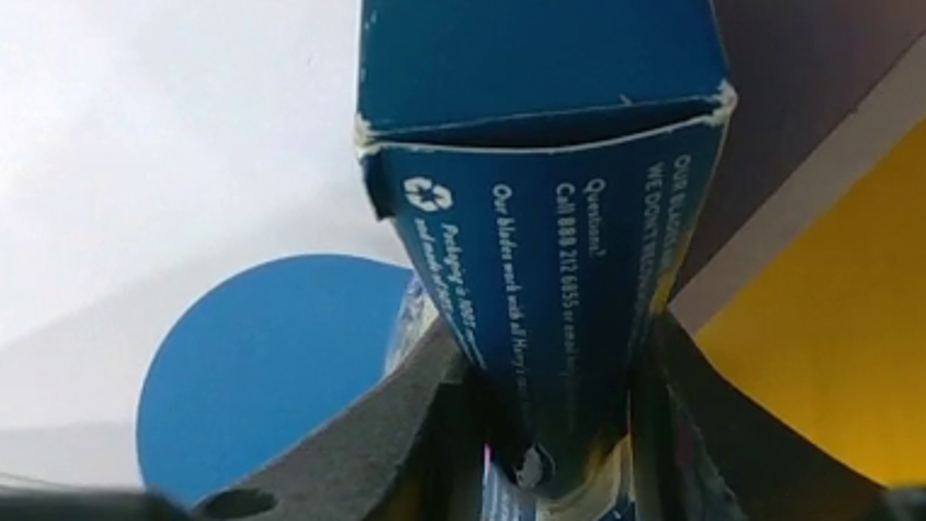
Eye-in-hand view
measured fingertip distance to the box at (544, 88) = 7.6 cm
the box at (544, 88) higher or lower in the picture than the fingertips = higher
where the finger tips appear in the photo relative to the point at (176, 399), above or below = above
